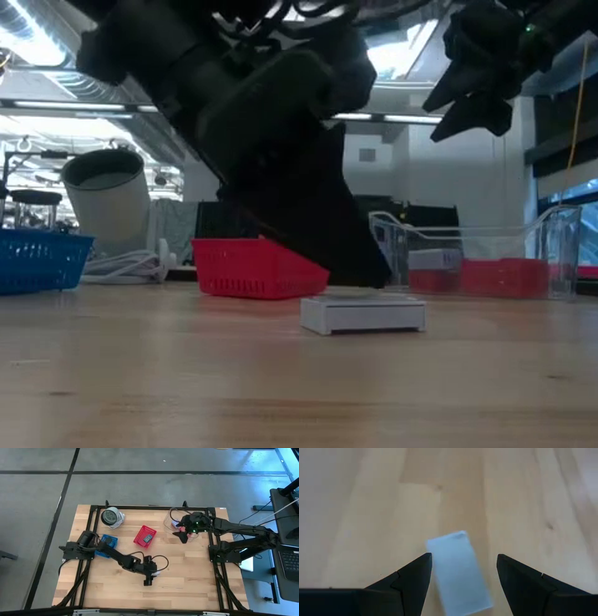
* **claw tip to the pale-blue rectangle @ (459, 574) distance (centimetres):** 1.3
